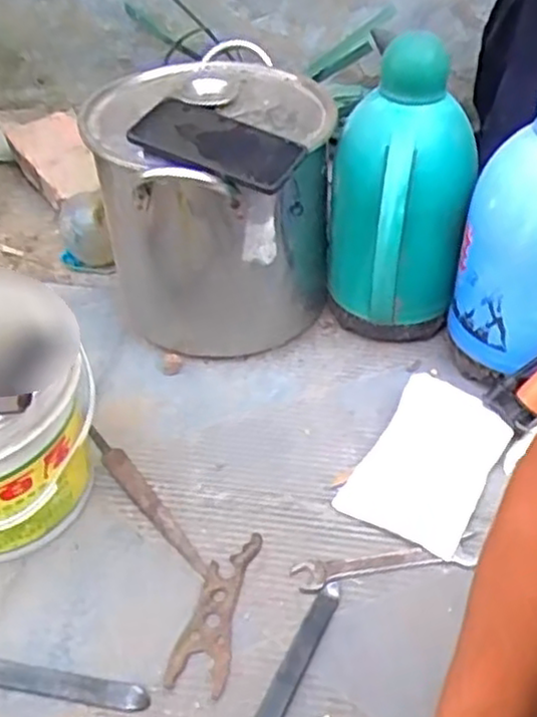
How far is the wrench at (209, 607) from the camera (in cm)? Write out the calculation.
Edge pixels: (256, 532), (214, 700)
Actual span across the view ≈ 15.5 cm
Span in the image = √((256 − 214)² + (700 − 532)²) = 173 px
Focal length ≈ 750 px
Depth = focal length × actual span / span in the image = 750 × 15.5 / 173 = 67.2 cm
